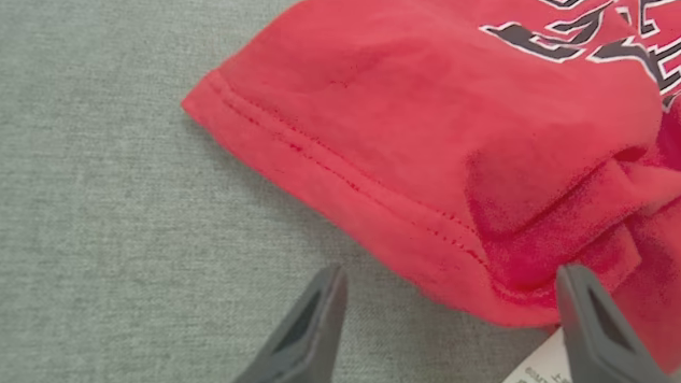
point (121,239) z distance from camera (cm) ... 16
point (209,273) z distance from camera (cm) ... 16
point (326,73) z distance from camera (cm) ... 17
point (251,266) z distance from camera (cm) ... 16
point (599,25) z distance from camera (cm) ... 26
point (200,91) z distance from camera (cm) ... 19
